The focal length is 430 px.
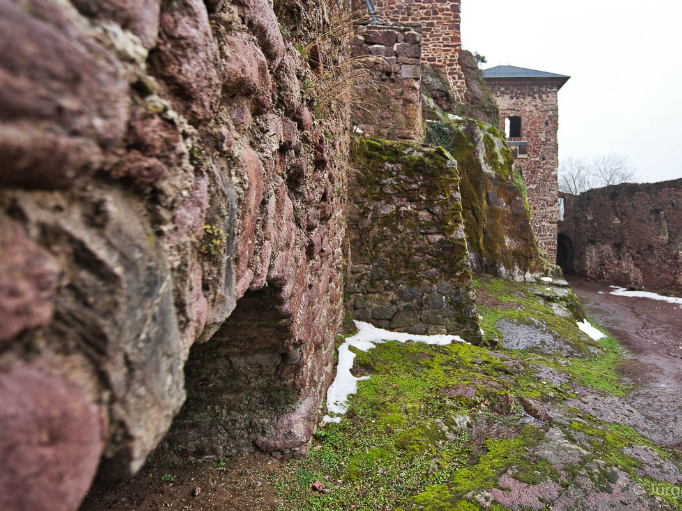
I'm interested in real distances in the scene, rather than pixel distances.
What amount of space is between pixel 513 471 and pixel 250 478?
1.54m

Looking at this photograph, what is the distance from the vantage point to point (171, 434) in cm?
242

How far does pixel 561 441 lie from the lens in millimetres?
2995

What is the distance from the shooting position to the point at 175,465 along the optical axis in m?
2.39

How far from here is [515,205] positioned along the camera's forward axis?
10.4m

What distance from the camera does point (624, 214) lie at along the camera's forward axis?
17.9 m

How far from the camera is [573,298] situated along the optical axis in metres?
9.31

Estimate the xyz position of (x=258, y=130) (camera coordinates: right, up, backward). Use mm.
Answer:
(-297, 449, -1559)

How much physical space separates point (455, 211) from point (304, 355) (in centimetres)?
388

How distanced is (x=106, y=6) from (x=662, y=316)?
14.1m

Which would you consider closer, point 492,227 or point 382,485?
point 382,485

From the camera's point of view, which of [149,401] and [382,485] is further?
[382,485]

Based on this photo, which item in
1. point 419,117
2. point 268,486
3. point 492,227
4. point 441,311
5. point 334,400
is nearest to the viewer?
point 268,486

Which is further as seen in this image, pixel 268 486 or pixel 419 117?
pixel 419 117

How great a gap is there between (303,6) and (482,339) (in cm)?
462

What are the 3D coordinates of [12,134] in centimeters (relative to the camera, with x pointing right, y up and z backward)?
(-38, 14, -50)

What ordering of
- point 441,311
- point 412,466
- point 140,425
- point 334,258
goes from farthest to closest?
point 441,311
point 334,258
point 412,466
point 140,425

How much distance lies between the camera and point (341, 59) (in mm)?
4090

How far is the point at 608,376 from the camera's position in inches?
225

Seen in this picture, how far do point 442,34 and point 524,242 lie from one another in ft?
19.2

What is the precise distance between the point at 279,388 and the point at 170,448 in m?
0.68

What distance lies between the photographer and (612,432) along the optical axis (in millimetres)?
3637

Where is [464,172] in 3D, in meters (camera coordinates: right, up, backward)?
(2.85, 1.92, -10.00)
